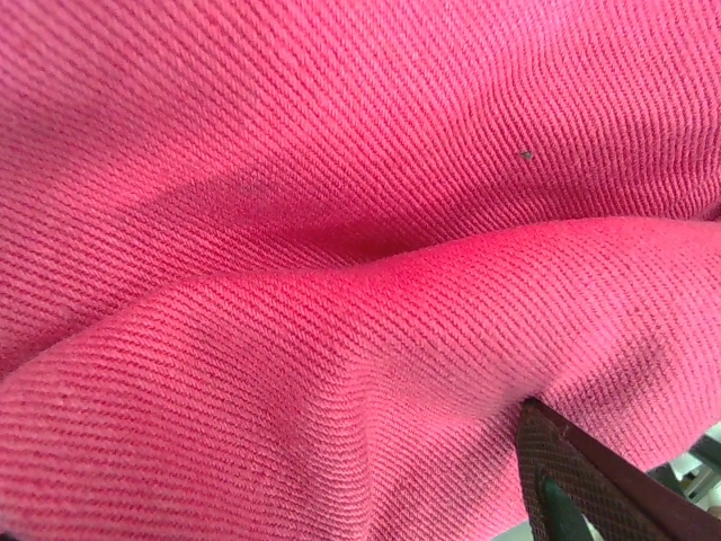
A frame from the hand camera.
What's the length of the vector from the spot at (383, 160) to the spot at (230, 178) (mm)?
About 30 mm.
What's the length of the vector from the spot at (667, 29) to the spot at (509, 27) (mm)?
About 39 mm.
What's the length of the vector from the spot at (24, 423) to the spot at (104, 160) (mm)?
About 43 mm.
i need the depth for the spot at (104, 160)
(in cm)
About 7.4 cm.
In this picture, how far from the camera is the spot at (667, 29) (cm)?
About 9.4 cm.
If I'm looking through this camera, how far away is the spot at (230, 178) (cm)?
About 8.2 cm.
